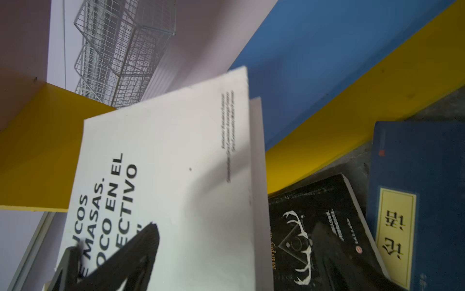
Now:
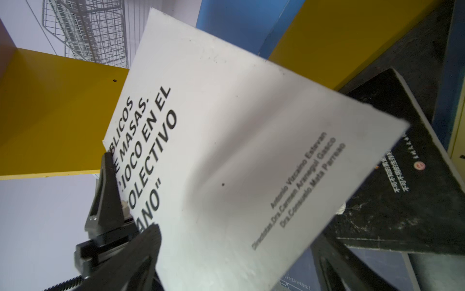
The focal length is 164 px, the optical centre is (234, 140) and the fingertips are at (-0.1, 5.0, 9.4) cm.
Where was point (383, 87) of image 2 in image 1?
[336, 185]
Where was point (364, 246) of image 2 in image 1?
out of view
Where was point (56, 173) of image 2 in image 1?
[46, 209]
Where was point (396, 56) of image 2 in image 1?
[344, 165]
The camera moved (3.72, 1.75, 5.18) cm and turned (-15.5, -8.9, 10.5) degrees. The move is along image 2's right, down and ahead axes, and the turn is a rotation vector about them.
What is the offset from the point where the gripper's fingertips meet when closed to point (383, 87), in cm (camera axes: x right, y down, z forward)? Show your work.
In image 1: (336, 185)
Lens distortion: small, but non-square pixels can throw off triangulation
Depth: about 15.9 cm
Right of the camera: about 14.5 cm
Down from the camera: about -4.8 cm
From the fingertips = (right, down, depth) - fingertips = (14.5, -4.8, 15.9) - (-0.1, 5.0, 9.4) = (14.6, -9.8, 6.5) cm
Would closing now pinch that exact spot? no
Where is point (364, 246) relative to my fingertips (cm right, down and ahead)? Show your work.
In image 1: out of view, so can't triangulate
Depth: about 15.9 cm
Right of the camera: about 12.6 cm
Down from the camera: about 9.7 cm
From the fingertips = (right, down, depth) - fingertips = (12.6, 9.7, 15.9) - (-0.1, 5.0, 9.4) = (12.7, 4.7, 6.5) cm
Would closing now pinch that exact spot? no
